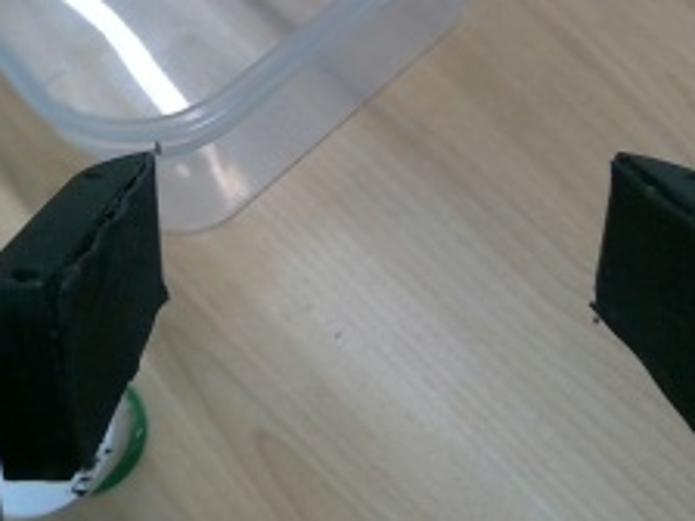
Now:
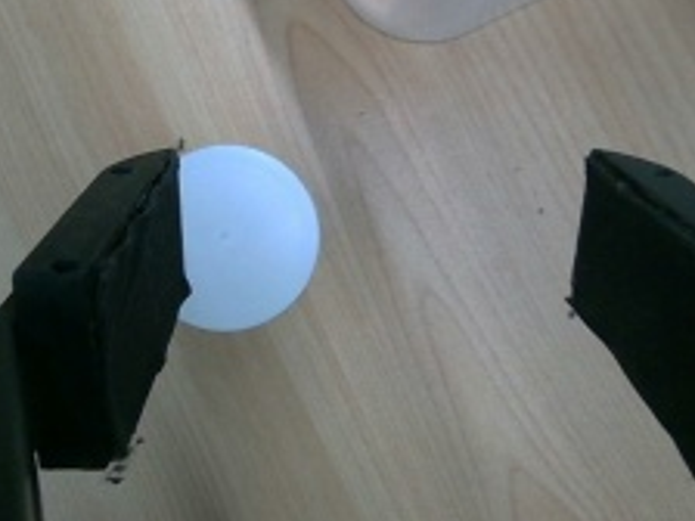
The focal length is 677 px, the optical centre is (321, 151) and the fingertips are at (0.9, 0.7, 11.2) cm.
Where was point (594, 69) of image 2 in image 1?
[347, 209]
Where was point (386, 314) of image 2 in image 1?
[231, 467]
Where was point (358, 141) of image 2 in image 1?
[172, 325]
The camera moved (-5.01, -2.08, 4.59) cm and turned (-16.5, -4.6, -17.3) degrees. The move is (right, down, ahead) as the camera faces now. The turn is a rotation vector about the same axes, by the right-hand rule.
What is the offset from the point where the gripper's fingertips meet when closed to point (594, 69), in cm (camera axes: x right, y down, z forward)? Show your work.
In image 1: (347, 209)
Lens distortion: small
Without the rotation = (347, 209) rotated by (16.5, 4.6, 17.3) degrees = (413, 28)
Shift in x = 413 - 594 = -181 px
Pixels from centre = 413 - 321 = 92 px
Depth = (focal length × move right - pixels from centre × move ahead) / shift = (677 × (-5.01) - 92 × 4.59) / (-181) = (-3391.77 - 422.28) / (-181) = -3814.05 / (-181) = 21.1 cm
Right of the camera = (x - centre x) × depth / focal length = (594 - 321) × 21.1 / 677 = 8.5 cm
Down from the camera = (y - centre y) × depth / focal length = (69 - 151) × 21.1 / 677 = -2.6 cm
Offset = (right, down, depth) - fingertips = (8.5, -2.6, 21.1) - (0.9, 0.7, 11.2) = (7.6, -3.3, 9.9) cm
Between the fingers? no
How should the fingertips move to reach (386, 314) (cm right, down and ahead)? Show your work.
In image 1: (231, 467)
Lens distortion: small
Without the rotation = (231, 467) rotated by (16.5, 4.6, 17.3) degrees = (236, 224)
Shift in x = 236 - 386 = -150 px
Pixels from centre = 236 - 321 = -85 px
Depth = (focal length × move right - pixels from centre × move ahead) / shift = (677 × (-5.01) - (-85) × 4.59) / (-150) = (-3391.77 - (-390.15)) / (-150) = -3001.62 / (-150) = 20.0 cm
Right of the camera = (x - centre x) × depth / focal length = (386 - 321) × 20.0 / 677 = 1.9 cm
Down from the camera = (y - centre y) × depth / focal length = (314 - 151) × 20.0 / 677 = 4.8 cm
Offset = (right, down, depth) - fingertips = (1.9, 4.8, 20.0) - (0.9, 0.7, 11.2) = (1.0, 4.1, 8.8) cm
Between the fingers? no
